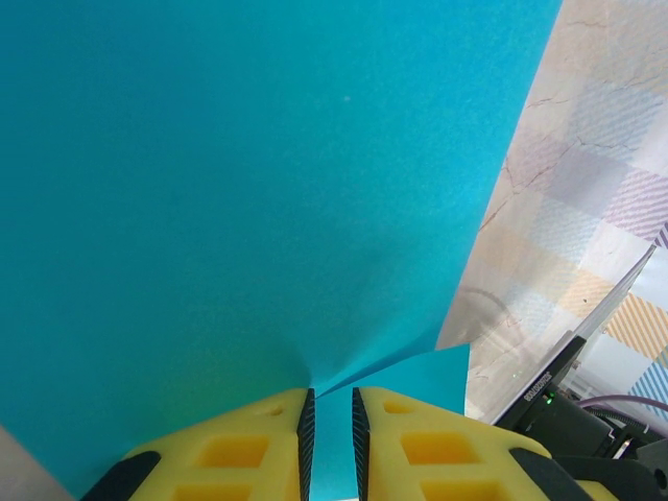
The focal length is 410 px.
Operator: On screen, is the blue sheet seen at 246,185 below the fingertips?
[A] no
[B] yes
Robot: A
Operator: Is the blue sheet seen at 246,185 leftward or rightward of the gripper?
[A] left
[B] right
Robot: A
